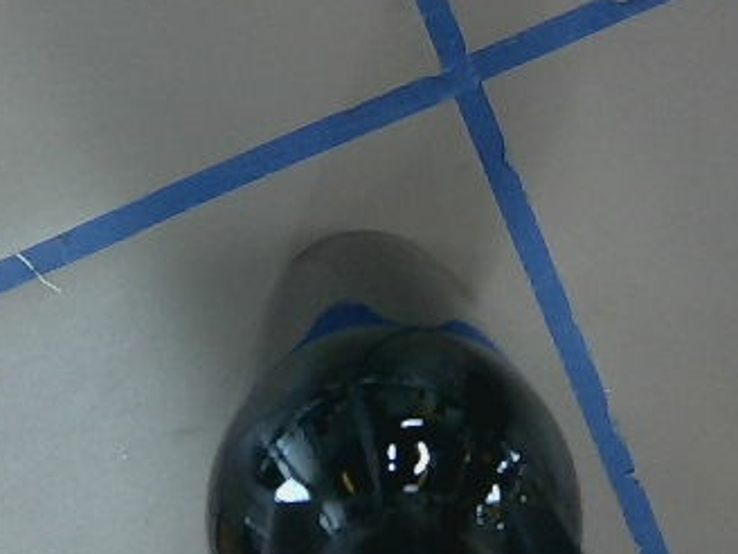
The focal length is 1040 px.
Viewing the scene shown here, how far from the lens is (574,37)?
334mm

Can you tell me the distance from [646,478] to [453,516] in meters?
0.210

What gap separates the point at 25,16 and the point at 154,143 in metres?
0.056

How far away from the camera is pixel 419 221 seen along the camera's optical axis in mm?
343

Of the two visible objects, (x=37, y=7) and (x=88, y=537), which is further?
(x=88, y=537)

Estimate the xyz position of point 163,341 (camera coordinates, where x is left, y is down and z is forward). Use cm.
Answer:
(6.8, 2.1, 34.6)

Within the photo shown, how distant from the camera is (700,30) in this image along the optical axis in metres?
0.336

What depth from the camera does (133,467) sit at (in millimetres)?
354

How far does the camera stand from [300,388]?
7.93 inches

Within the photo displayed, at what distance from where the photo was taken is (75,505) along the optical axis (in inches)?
14.01

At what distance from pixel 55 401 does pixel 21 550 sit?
0.053 m

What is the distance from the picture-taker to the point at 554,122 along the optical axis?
34.0cm

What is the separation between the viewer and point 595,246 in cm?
34.9

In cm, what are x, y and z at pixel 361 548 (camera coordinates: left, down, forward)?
(0.1, 4.2, 16.7)

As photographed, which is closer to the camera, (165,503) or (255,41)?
(255,41)

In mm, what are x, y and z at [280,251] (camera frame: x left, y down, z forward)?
(29, -9, 342)

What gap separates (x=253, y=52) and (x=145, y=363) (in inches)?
4.27

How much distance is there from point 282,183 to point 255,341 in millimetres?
53

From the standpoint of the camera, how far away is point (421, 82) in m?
0.334

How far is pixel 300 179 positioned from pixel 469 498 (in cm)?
17.6
